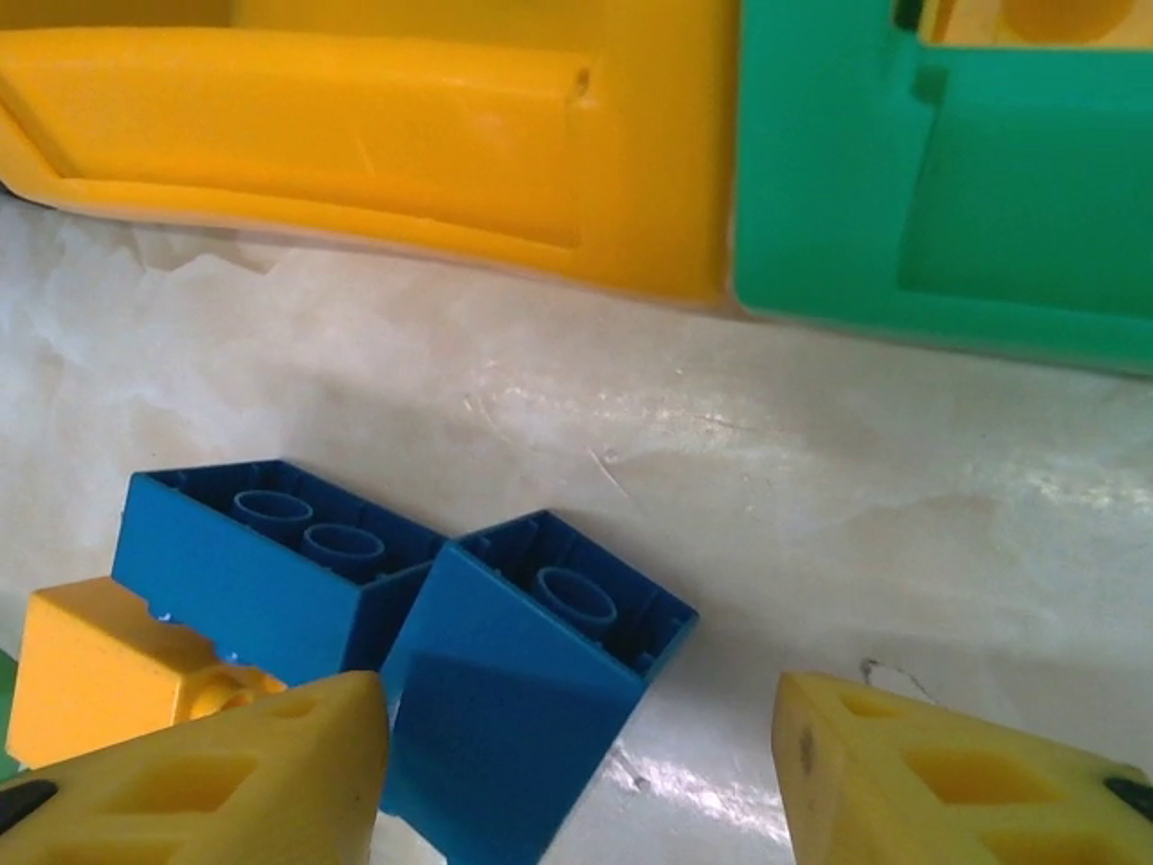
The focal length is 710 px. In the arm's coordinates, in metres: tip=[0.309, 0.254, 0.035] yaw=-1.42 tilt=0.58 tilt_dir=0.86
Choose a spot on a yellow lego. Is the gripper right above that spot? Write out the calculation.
Yellow lego: pixel (105, 676)
Going straight down, the gripper lands at: (581, 708)
Offset right in the image: about -0.083 m
Offset up in the image: about -0.005 m (measured parallel to the ground, though from here the point appears above the landing spot)
Image right, in the arm's axes = (cos(yaw), sin(yaw)) = (cos(-1.42), sin(-1.42)) = (0.150, -0.989)
Image up, in the arm's axes = (-sin(yaw), cos(yaw)) = (0.989, 0.150)
Move = offset right * image right + offset up * image up = -0.083 * (0.150, -0.989) + (-0.005) * (0.989, 0.150) = (-0.017, 0.081) m
Goal = tip + move = (0.309, 0.254) + (-0.017, 0.081) = (0.292, 0.335) m
Distance to move = sqrt((-0.017)^2 + 0.081^2) = 0.083 m
Lined up (within 0.02 m)? 0.083 >= 0.02, so no
